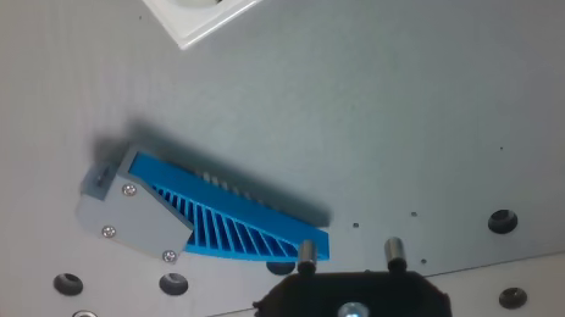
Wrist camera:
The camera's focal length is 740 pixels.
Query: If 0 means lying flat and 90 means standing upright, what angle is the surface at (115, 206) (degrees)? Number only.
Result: 2
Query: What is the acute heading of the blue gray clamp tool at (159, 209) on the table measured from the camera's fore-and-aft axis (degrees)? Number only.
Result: 66
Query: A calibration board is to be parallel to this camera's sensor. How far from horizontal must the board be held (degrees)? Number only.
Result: 28
